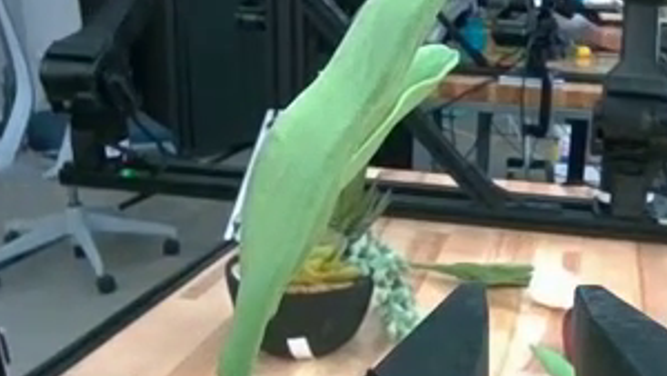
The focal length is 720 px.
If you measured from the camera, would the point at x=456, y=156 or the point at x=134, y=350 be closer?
The point at x=134, y=350
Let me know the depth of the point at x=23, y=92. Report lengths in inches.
Approximately 99.5 inches
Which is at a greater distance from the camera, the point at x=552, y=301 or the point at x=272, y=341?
The point at x=552, y=301
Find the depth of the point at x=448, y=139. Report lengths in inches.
Approximately 29.7 inches
